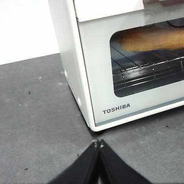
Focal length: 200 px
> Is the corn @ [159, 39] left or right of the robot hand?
right
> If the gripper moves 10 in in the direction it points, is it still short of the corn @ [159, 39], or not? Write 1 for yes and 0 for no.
0
